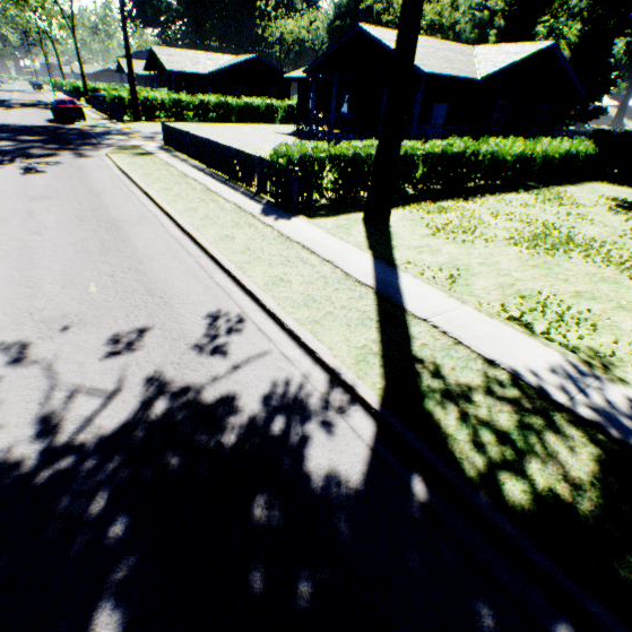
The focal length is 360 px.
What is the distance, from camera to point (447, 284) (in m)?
7.72

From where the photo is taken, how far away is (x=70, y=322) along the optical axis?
5.42 meters

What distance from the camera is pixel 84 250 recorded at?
7.78m

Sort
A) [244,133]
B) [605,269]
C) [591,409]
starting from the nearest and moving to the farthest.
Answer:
1. [591,409]
2. [605,269]
3. [244,133]

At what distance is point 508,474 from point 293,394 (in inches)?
96.3

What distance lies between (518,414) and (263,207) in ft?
30.5

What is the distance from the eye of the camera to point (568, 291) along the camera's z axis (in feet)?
25.9

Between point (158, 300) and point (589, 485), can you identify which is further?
point (158, 300)

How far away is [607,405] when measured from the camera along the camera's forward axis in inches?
185

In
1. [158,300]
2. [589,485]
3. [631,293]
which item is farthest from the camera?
[631,293]

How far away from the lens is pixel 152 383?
14.6 ft

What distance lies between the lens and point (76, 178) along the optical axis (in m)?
13.4

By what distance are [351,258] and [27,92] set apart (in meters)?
101

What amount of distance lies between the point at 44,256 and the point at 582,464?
957cm

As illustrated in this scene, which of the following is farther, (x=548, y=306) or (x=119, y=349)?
(x=548, y=306)

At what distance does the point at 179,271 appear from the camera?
7.26 m

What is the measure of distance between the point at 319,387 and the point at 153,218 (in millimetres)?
7923

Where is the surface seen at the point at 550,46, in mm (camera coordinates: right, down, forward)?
(14089, -16231, 22746)

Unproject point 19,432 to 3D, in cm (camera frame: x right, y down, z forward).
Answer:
(-312, 123, 366)

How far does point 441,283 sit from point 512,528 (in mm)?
5299

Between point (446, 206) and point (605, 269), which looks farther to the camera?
point (446, 206)

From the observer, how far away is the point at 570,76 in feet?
83.2

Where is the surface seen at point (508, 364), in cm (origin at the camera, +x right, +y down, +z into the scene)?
(274, 70, 528)
